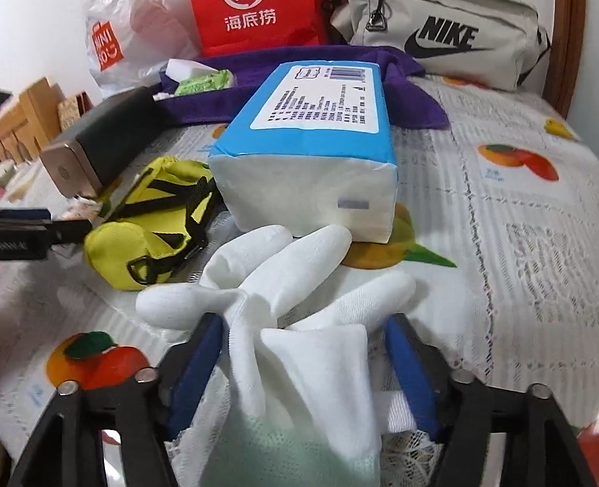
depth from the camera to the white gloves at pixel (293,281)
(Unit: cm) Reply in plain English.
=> 12.1cm or so.
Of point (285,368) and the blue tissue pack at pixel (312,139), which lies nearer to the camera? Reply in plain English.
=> Point (285,368), I think.
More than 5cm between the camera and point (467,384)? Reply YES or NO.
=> YES
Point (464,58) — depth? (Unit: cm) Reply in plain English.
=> About 31.7cm from the camera.
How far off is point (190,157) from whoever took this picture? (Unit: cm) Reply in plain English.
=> Close to 24.1cm.
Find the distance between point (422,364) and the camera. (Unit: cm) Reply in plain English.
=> 7.8cm from the camera.
